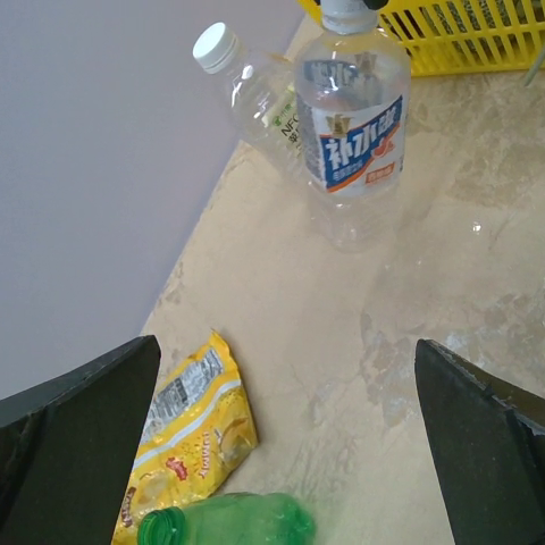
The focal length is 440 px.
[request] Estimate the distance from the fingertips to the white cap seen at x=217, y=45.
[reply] 12.8 in.
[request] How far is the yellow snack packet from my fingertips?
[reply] 15.6 in.
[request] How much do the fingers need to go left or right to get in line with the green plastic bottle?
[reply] 1.7 in left.
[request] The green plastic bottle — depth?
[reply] 12.6 in.
